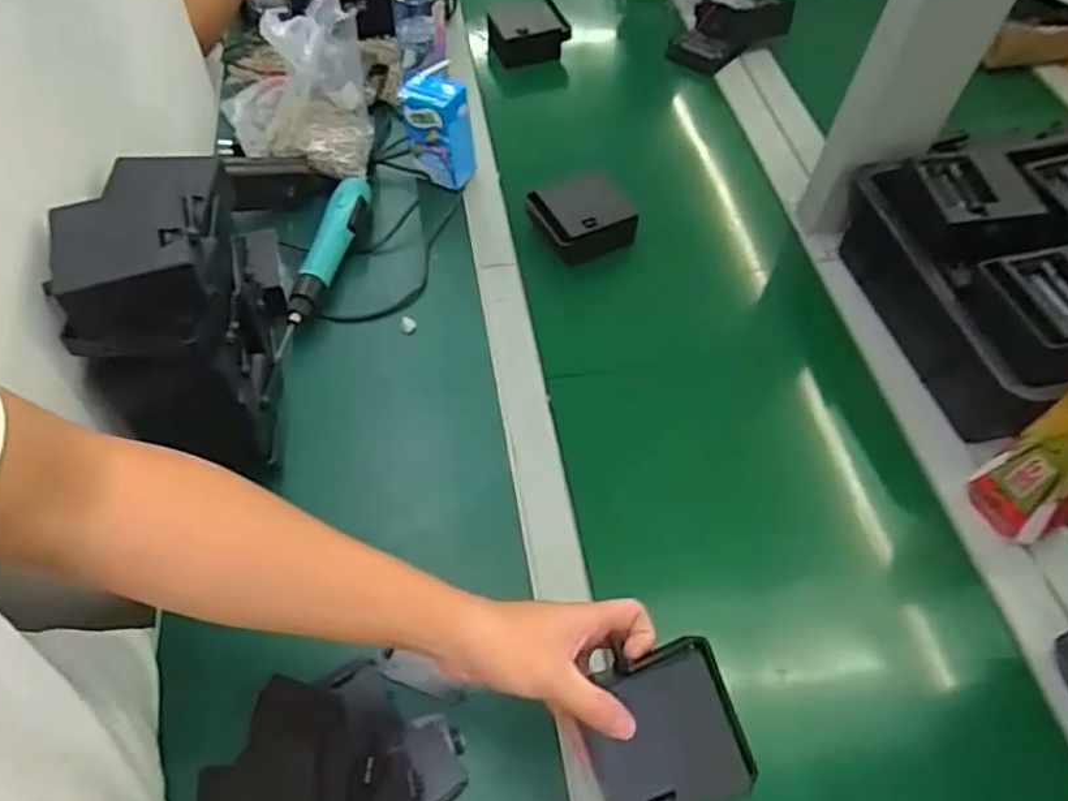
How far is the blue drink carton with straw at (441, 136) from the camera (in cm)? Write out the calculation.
Endpoints: (437, 65), (457, 193)
True size: about 14.3 cm
Size in pixels = sqrt((457 - 437)^2 + (193 - 65)^2) = 130 px
Focal length: about 730 px
Depth = focal length * true size / size in pixels = 730 * 14.3 / 130 = 80.3 cm
